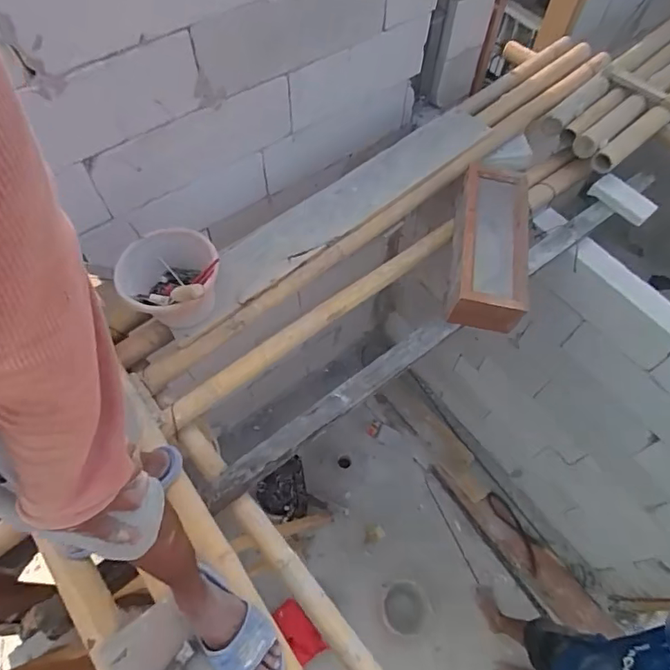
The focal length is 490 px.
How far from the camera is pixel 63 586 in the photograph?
905 millimetres

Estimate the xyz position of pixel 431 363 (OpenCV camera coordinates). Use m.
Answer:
(0.491, 0.146, 2.508)

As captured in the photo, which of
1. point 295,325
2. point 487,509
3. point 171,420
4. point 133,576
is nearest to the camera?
point 133,576

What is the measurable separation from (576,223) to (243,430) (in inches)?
74.23

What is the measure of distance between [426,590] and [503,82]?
2326 millimetres

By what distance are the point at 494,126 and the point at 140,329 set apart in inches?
48.16

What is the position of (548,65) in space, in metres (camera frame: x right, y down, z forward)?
(0.717, -0.908, 1.654)

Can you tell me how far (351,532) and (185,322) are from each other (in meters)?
1.792

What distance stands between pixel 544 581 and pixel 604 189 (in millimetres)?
1951

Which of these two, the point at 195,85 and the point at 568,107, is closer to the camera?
the point at 195,85

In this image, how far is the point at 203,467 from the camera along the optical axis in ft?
3.726

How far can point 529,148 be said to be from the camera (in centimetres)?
156.0

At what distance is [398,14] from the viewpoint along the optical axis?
137.2 cm

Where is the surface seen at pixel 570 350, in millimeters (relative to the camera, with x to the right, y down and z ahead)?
(818, 54, 1709)

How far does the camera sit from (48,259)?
0.236 meters

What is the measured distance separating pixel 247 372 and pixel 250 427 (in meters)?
1.459

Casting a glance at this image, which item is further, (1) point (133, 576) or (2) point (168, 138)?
(2) point (168, 138)

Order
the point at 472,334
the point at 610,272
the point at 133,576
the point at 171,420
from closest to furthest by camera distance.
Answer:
the point at 133,576
the point at 171,420
the point at 610,272
the point at 472,334

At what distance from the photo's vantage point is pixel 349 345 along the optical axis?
9.803 feet

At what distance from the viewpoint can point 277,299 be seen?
1.337m

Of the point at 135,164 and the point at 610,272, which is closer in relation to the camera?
the point at 135,164

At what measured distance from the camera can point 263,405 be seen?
8.889 feet

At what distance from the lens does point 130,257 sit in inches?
45.33
